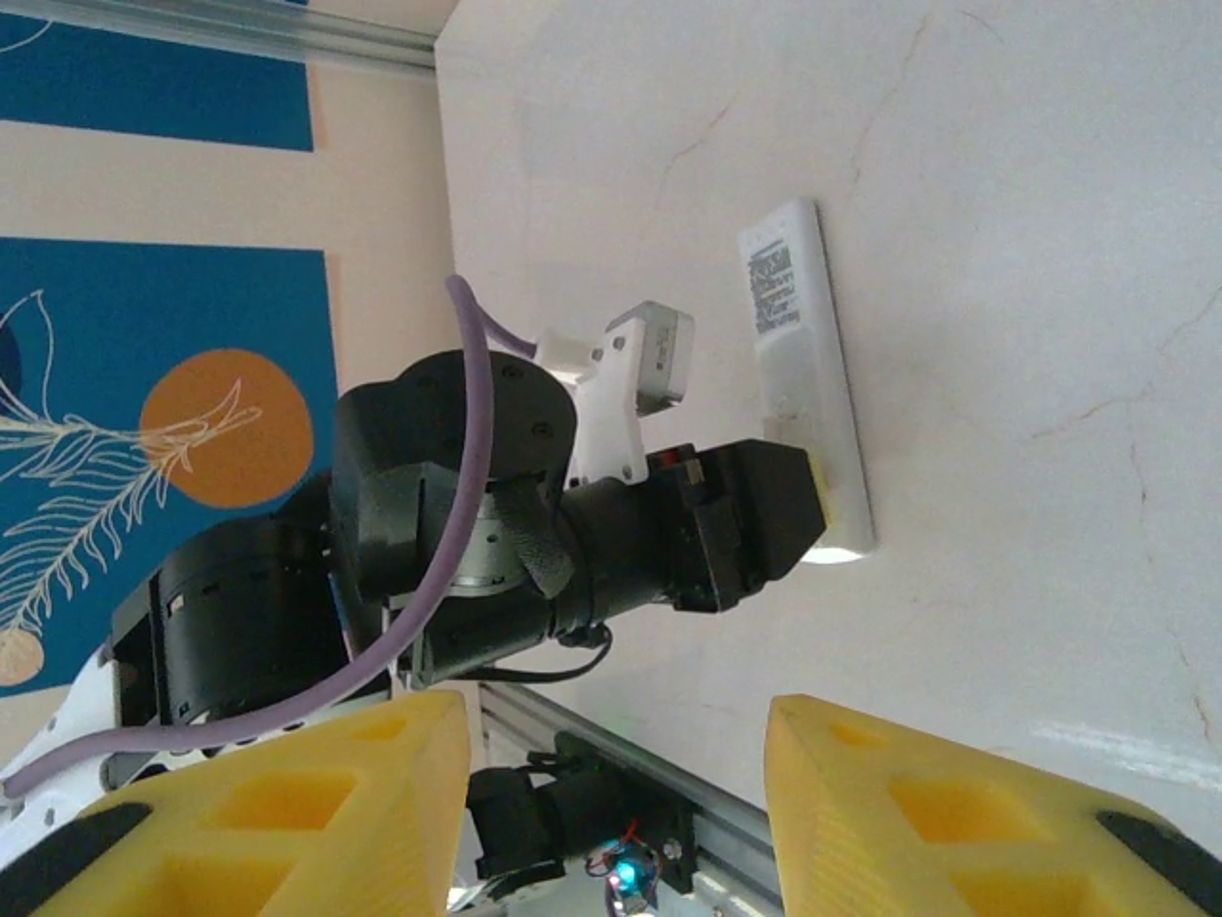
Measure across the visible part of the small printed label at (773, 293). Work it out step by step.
Real size ≈ 4.3 cm
Endpoints: (767, 246), (778, 328)
Apparent size = √((778 - 767)² + (328 - 246)²) = 83 px
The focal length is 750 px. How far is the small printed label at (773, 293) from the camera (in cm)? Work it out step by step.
Distance from the camera = focal length · real size / apparent size = 750 · 4.3 / 83 = 38.9 cm
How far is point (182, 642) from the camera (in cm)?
23.3
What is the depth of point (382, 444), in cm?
20.2
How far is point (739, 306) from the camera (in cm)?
43.5
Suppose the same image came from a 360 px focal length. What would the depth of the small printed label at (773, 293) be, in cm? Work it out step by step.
Distance from the camera = focal length · real size / apparent size = 360 · 4.3 / 83 = 18.7 cm
